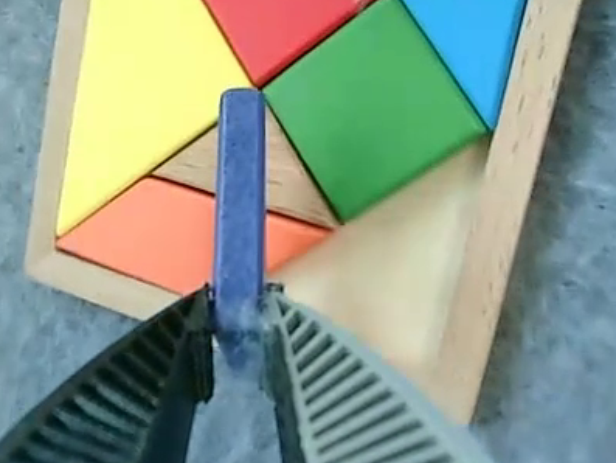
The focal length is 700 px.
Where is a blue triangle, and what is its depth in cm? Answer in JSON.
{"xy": [466, 0], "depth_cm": 13.9}
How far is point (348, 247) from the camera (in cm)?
15.7
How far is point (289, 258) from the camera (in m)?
0.16
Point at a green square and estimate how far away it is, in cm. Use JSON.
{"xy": [370, 106], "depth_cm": 14.7}
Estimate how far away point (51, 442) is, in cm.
8.9
